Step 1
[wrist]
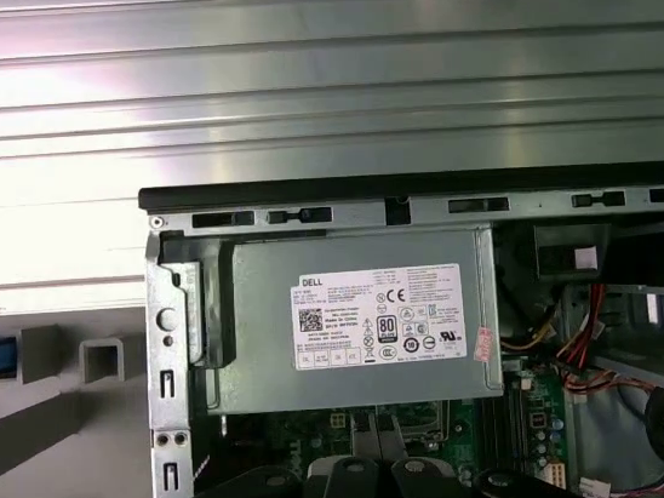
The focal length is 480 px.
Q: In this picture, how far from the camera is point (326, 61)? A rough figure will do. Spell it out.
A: Fifteen inches.
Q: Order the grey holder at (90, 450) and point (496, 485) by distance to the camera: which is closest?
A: Point (496, 485).
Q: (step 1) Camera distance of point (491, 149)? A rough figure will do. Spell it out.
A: Fifteen inches.
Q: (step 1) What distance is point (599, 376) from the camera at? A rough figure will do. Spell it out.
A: Thirteen inches.
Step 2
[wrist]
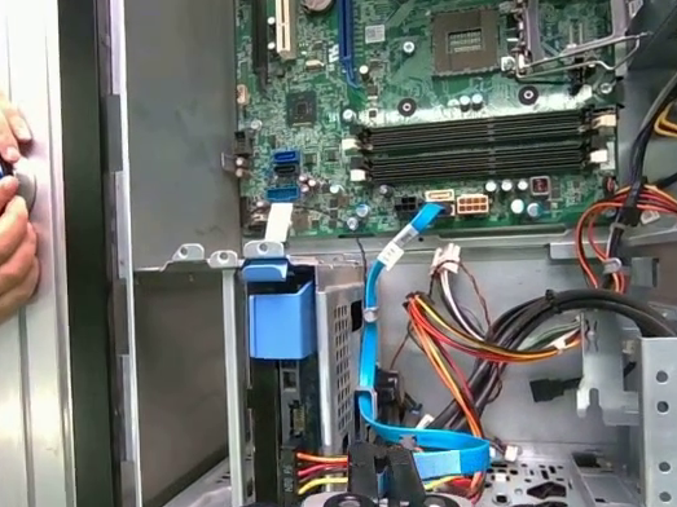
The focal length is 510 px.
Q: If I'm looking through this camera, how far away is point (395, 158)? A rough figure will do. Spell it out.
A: Thirteen inches.
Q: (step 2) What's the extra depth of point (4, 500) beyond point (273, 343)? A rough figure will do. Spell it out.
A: Nine inches.
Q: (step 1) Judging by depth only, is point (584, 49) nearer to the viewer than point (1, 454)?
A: No.
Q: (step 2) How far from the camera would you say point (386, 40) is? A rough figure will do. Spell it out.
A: Thirteen inches.
